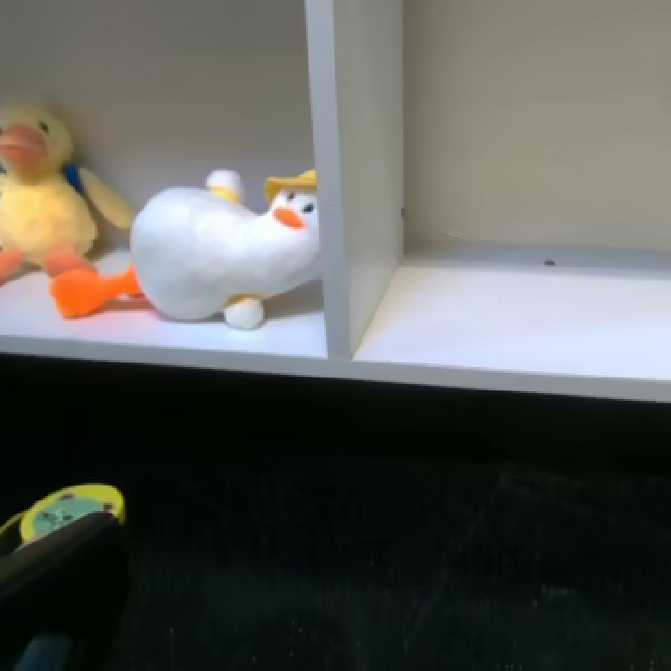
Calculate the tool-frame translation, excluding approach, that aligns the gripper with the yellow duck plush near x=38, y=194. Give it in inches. left 10.5 inches, down 1.4 inches
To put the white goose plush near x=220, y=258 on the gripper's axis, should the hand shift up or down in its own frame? down
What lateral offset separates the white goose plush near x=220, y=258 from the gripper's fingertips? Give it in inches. left 4.5 inches
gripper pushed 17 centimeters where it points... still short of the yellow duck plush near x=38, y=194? yes
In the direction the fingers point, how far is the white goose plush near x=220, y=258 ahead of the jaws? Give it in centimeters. 24.2 centimeters
